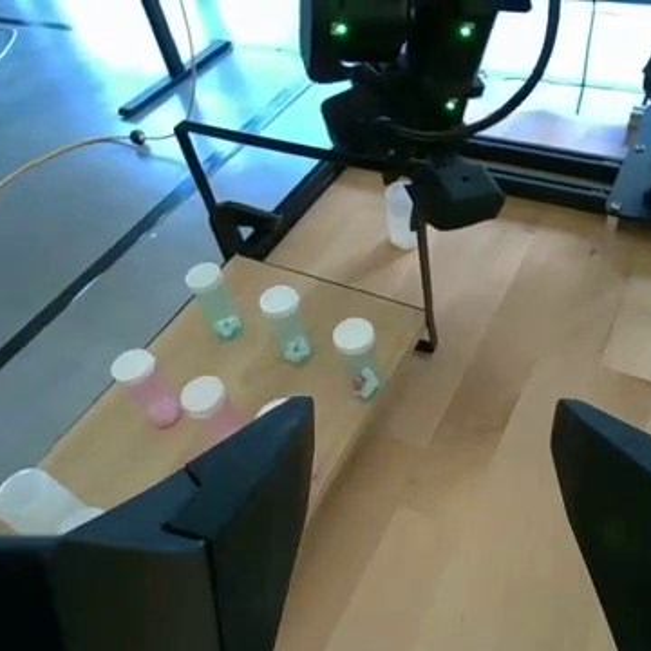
moving the gripper 0.4m forward: do the fingertips end up short of the pink bottle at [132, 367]? Reply YES or NO.
NO
Which horizontal way, in image terms, does the white ribbed cap at [205, 395] need to be moved to align with the gripper?
right
Would the fingertips end up short of the white ribbed cap at [205, 395] if the gripper moved forward exactly 0.3m? Reply YES or NO.
NO
If the gripper were moved to the right, would it end up farther from the pink bottle? Reply YES or NO.
YES
